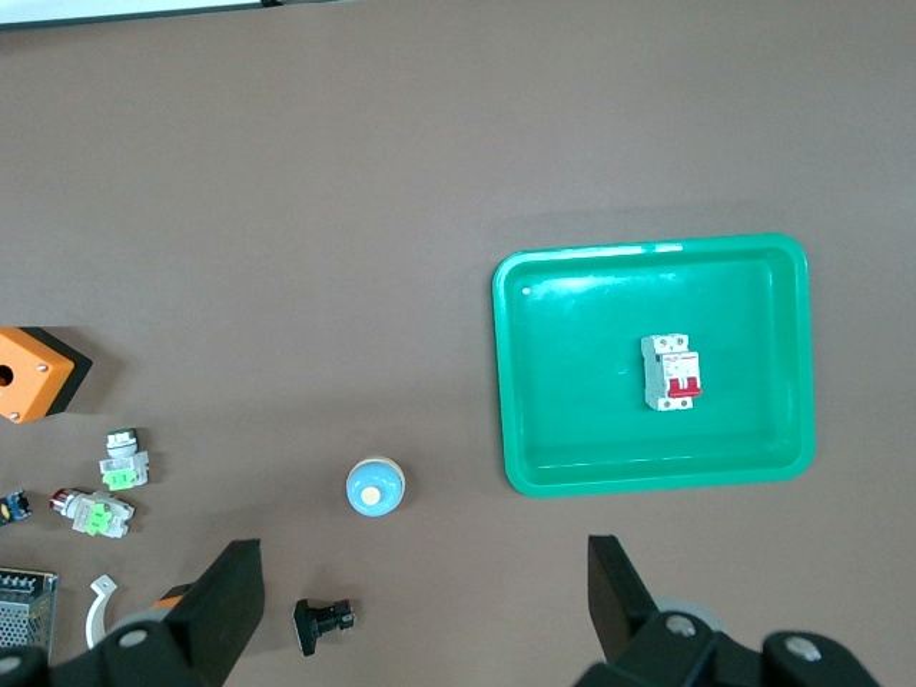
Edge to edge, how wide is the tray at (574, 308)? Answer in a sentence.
Edge to edge, the tray at (574, 308) spans 13.0 inches.

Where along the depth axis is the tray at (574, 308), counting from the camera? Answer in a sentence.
The depth of the tray at (574, 308) is 24.1 inches.

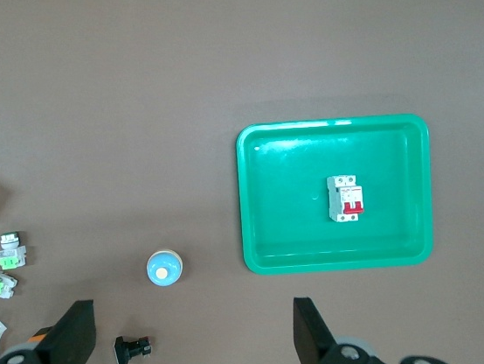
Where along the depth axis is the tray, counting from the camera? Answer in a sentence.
The depth of the tray is 24.1 inches.

